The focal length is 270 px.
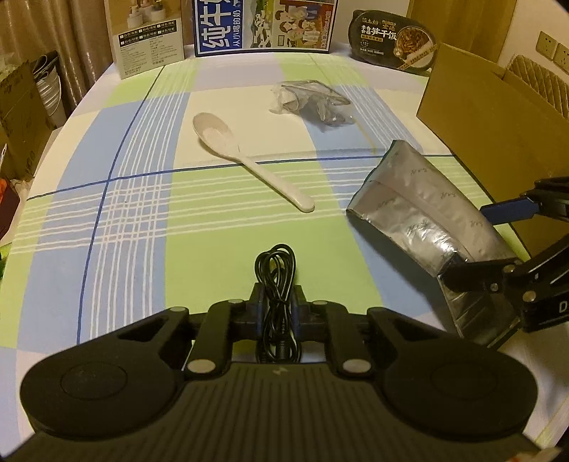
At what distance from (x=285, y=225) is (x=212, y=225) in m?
0.06

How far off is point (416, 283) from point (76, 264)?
273 mm

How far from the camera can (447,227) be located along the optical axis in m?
0.15

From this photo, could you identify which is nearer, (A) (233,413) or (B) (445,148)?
(A) (233,413)

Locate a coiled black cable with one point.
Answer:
(275, 263)

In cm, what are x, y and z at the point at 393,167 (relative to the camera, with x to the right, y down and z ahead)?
(8.9, -4.6, 19.2)

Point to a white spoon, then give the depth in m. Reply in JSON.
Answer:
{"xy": [248, 160], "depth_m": 0.243}

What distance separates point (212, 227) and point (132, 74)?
39.3 cm

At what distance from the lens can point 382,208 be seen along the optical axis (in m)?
0.18

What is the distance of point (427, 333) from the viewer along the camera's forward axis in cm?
7.2

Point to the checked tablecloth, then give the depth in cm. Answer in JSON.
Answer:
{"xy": [142, 213], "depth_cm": 20.6}

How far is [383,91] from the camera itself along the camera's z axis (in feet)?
1.24

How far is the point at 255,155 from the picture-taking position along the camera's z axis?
255 mm

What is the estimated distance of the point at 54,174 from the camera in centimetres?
22.8

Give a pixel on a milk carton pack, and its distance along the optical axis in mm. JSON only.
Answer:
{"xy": [263, 25], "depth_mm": 400}

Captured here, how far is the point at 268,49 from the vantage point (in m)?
0.45

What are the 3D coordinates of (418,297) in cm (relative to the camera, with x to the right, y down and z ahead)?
(10.4, 5.4, 17.5)

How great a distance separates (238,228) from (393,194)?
0.390ft

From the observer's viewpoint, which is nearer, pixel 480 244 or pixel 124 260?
pixel 480 244

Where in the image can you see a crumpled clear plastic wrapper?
(313, 101)

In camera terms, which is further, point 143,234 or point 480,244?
point 143,234

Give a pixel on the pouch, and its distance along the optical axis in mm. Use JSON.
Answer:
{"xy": [408, 210], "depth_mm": 168}

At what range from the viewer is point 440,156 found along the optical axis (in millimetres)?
287
